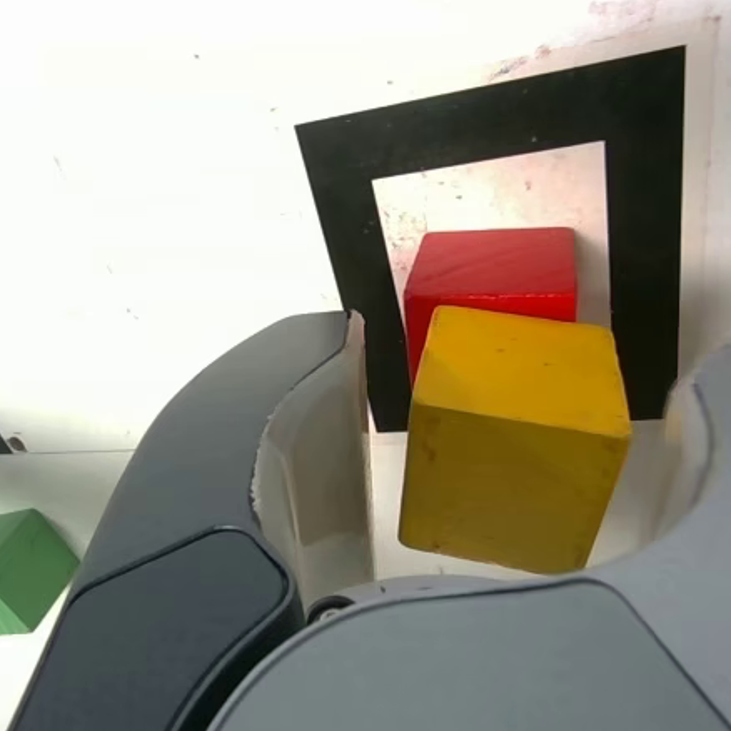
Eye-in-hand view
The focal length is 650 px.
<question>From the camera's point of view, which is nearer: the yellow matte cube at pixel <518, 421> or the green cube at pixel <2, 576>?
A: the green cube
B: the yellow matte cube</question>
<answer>B</answer>
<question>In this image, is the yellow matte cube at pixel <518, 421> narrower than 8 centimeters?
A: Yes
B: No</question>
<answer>A</answer>
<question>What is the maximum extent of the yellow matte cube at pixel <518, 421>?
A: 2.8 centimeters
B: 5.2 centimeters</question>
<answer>B</answer>
